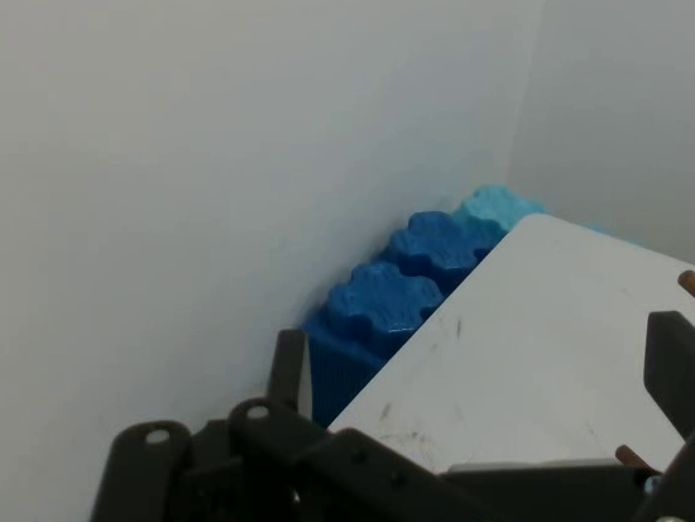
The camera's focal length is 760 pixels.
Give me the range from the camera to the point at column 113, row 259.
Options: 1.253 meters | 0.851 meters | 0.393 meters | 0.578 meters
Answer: 0.578 meters
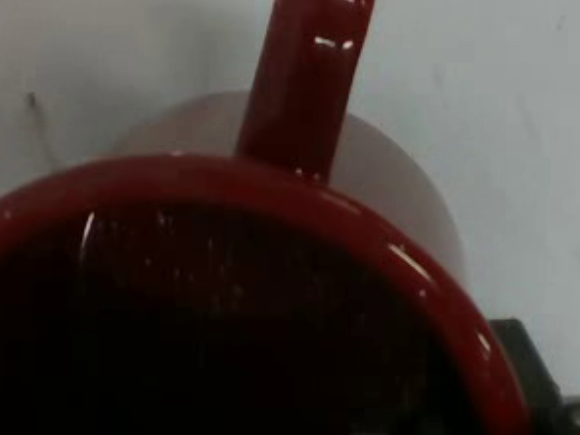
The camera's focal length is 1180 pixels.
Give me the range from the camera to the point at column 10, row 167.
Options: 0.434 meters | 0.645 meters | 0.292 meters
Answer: 0.292 meters
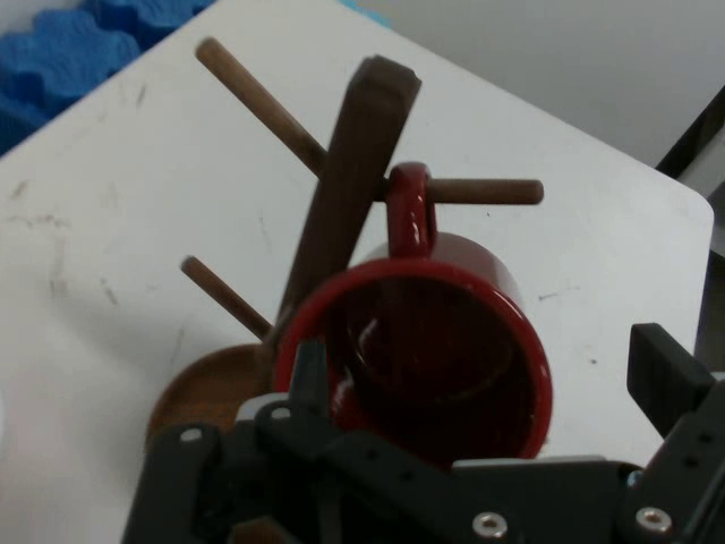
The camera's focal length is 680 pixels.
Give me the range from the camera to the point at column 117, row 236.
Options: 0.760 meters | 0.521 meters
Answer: 0.521 meters
